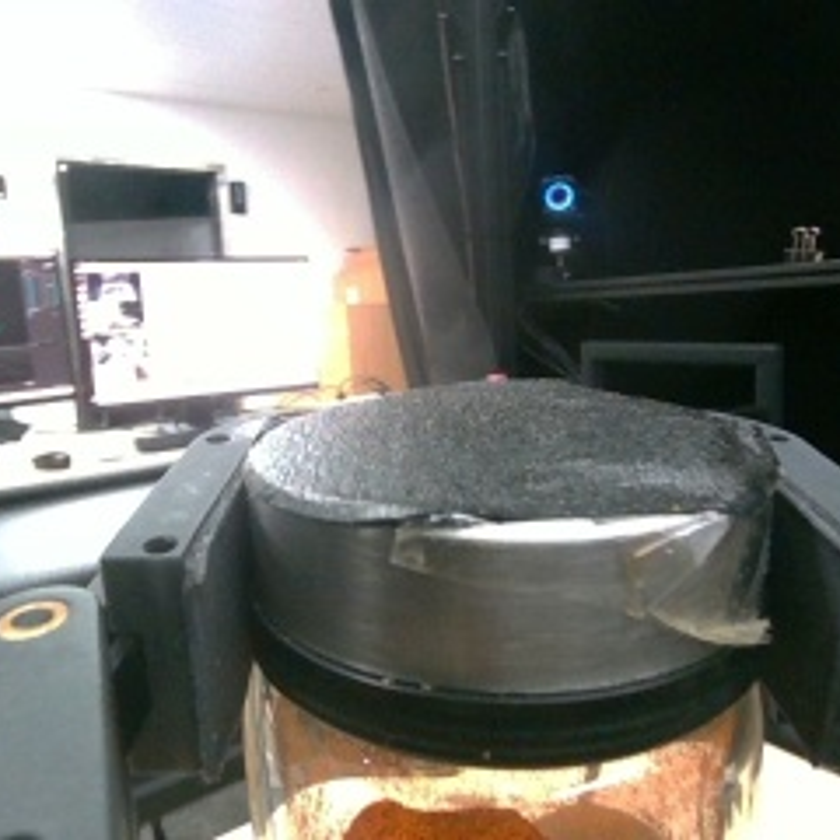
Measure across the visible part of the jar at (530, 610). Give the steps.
Real span ~ 5.1 cm
Opposite edges: (253, 610), (757, 610)
Span in pixels = 757 - 253 = 504 px
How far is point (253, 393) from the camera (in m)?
1.971
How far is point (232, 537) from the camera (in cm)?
8.1
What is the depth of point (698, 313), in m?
1.410
